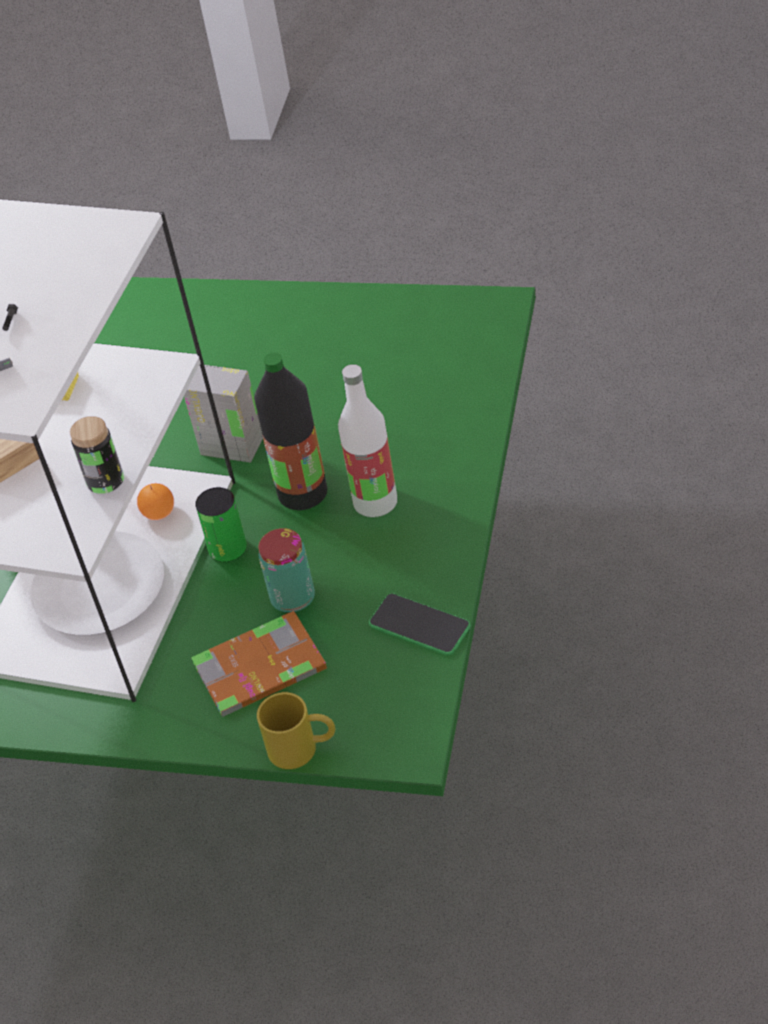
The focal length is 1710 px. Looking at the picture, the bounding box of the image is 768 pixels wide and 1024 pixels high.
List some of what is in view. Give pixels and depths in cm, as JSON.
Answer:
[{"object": "book", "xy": [258, 663], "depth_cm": 270.7}]

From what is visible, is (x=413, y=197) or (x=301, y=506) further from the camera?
(x=413, y=197)

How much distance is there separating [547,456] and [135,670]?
4.714ft

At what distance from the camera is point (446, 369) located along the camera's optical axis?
10.299ft

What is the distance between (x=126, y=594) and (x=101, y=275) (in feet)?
1.93

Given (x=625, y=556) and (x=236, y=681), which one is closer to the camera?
(x=236, y=681)

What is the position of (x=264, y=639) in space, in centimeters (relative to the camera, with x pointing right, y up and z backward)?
(-19.1, -20.4, -273.9)

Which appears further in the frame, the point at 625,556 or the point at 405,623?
the point at 625,556

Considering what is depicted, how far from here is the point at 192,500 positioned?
2969mm

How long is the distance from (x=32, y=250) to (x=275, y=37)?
98.04 inches

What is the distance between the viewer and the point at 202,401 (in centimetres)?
295.3

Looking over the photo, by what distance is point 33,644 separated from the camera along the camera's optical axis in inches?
109.82

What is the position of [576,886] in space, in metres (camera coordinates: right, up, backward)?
(0.352, -0.684, -3.132)

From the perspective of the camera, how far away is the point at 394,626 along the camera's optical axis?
273.2cm

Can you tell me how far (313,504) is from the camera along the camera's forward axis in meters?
2.94

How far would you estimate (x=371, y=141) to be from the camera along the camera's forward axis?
4795 mm

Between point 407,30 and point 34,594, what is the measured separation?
2886mm

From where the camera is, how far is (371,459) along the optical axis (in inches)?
110.67
